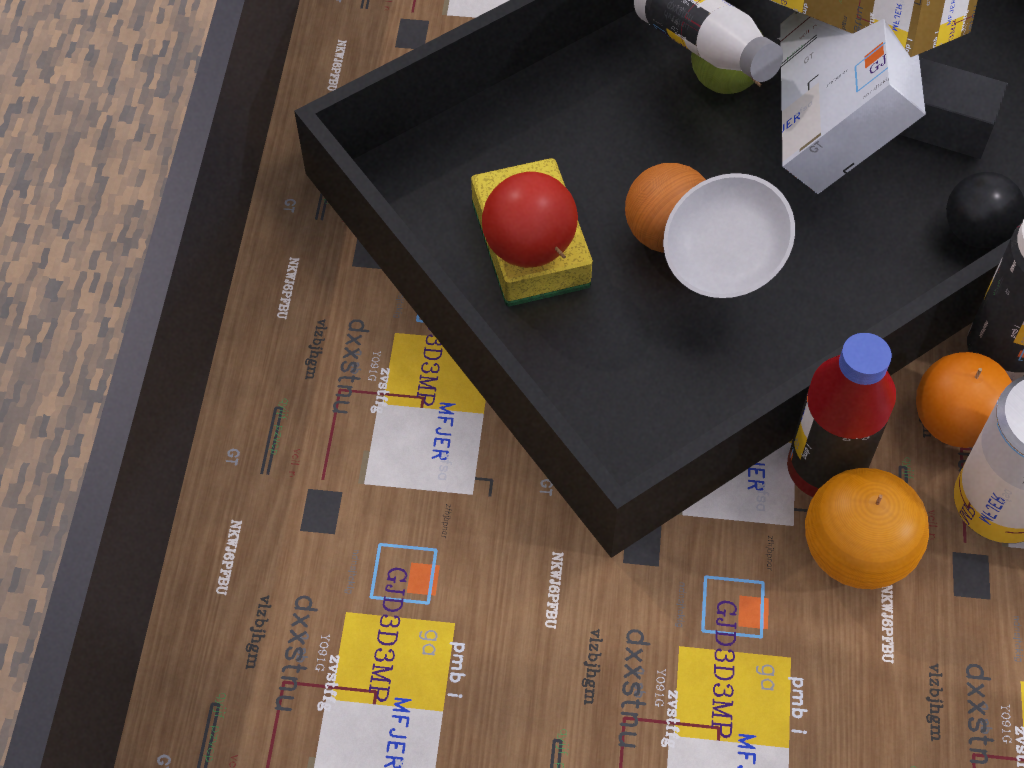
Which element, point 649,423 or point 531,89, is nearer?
point 649,423

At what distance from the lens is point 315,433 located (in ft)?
3.672

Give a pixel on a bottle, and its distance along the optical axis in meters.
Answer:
(715, 34), 1.171 meters

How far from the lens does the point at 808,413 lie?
3.375 feet

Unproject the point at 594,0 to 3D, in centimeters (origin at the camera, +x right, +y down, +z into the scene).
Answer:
(6.7, -31.0, 127.7)

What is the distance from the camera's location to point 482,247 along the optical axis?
119.8 cm

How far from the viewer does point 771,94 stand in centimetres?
127.4

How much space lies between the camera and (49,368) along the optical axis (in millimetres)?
1850

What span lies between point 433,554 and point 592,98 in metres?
0.416

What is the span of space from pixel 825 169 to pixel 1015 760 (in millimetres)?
435

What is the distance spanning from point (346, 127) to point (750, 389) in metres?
0.365

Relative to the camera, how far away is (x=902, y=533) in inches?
39.54

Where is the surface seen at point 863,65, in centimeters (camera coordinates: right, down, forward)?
(25.3, -23.0, 114.0)

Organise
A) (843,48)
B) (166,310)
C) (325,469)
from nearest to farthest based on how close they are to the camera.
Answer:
(166,310)
(325,469)
(843,48)

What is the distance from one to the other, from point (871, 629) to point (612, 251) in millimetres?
343

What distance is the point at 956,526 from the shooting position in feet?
3.547

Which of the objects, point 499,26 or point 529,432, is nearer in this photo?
point 529,432

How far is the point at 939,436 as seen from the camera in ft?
3.572
